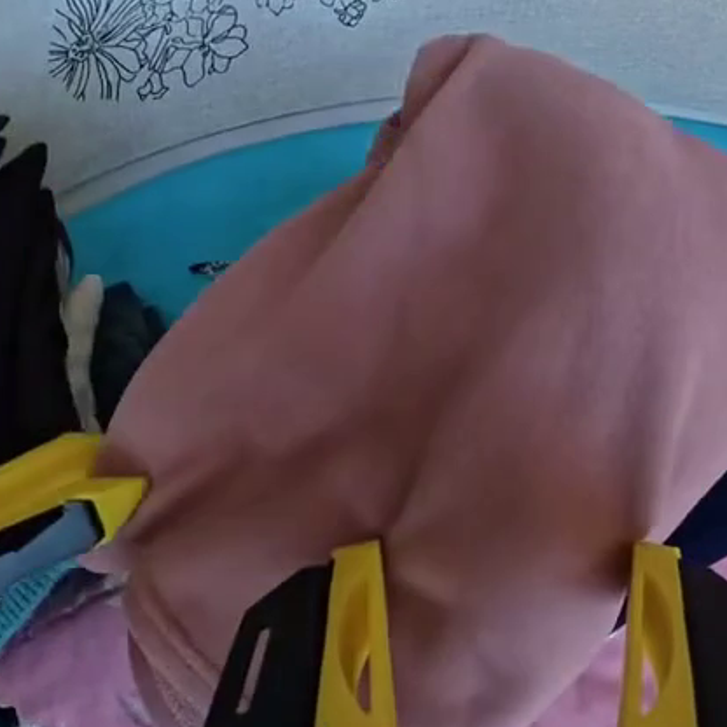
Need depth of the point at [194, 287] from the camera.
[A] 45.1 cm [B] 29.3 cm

A

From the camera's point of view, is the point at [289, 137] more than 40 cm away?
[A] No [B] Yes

B

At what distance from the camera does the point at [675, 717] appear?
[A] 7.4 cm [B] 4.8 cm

B

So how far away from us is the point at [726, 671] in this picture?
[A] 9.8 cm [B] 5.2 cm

B

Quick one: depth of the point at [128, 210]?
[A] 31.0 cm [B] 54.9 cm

B

